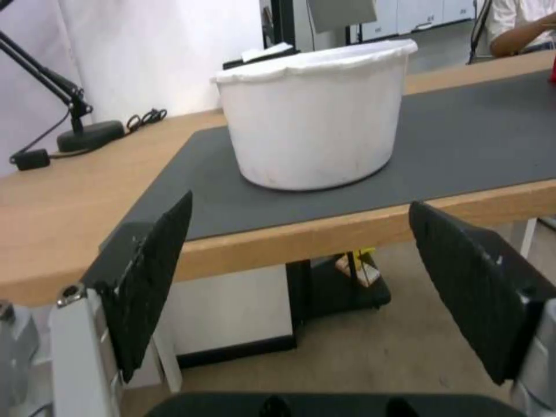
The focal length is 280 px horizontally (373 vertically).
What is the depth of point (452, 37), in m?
2.94
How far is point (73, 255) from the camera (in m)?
0.28
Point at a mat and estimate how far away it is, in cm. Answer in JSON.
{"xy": [463, 138], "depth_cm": 36.2}
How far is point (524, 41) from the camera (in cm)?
165.2
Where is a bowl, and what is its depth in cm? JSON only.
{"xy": [316, 113], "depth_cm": 25.8}
